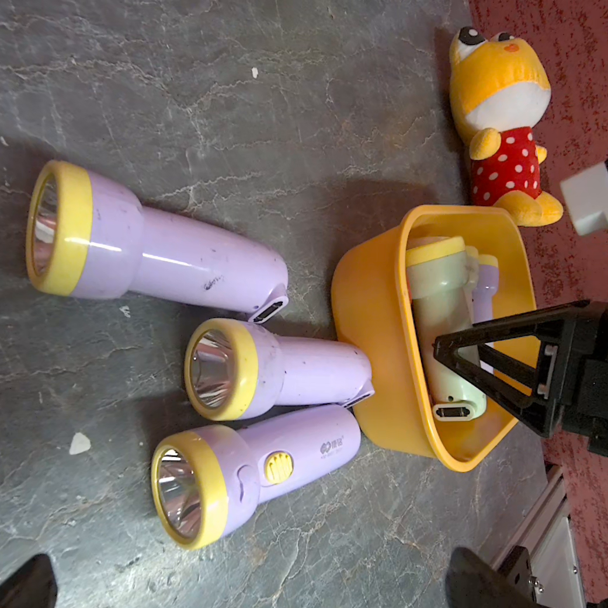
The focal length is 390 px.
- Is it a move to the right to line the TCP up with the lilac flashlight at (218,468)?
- No.
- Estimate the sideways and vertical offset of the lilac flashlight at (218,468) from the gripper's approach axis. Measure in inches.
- Go 0.5 inches left and 1.0 inches down.
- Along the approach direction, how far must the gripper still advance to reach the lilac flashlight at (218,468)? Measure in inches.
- Still 2.3 inches.
